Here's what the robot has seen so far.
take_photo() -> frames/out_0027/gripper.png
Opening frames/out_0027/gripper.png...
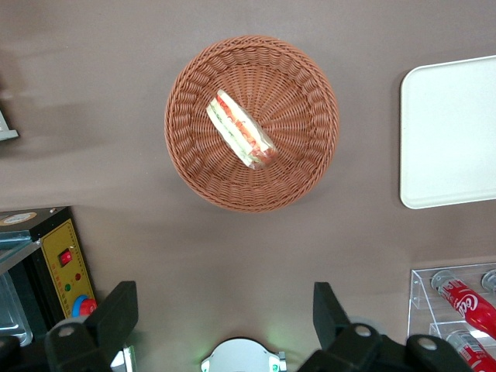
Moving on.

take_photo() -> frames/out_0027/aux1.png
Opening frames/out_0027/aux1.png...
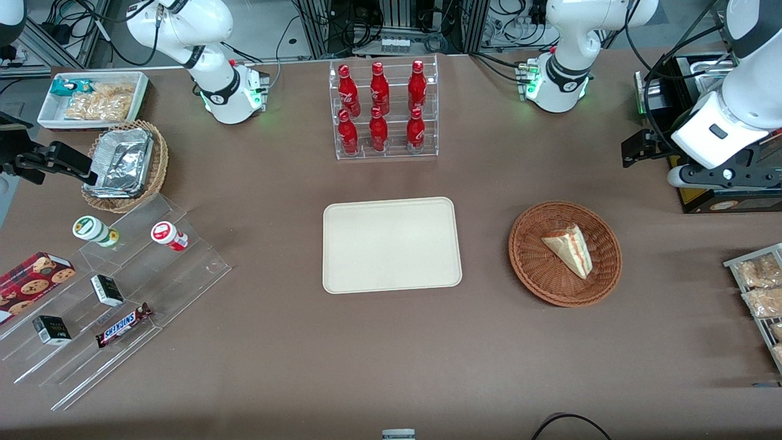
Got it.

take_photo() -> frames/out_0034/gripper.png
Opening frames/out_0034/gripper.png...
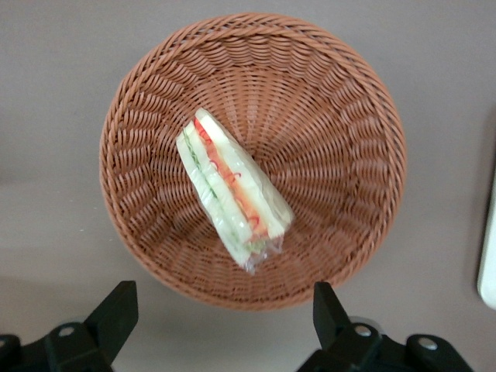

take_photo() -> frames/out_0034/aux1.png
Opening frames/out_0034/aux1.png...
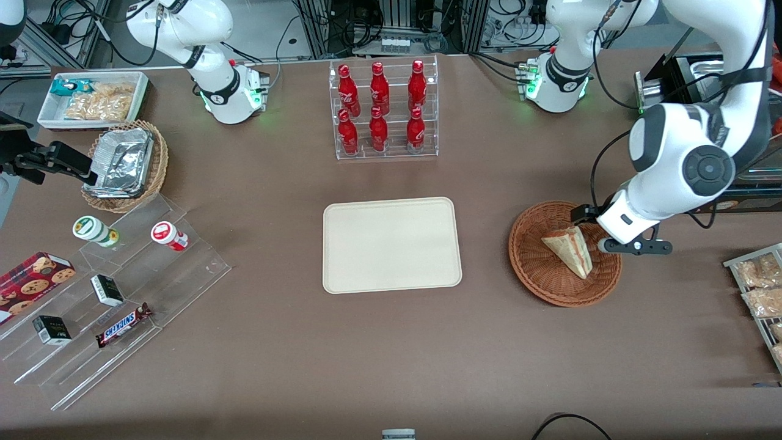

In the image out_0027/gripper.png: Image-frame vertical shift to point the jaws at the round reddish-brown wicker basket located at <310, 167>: Up.
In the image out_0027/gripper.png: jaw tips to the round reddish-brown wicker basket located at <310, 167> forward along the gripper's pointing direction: 39 centimetres.
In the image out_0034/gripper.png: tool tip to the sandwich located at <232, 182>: 10 centimetres.
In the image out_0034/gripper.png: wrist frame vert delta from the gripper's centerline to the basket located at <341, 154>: Up: 6 centimetres.
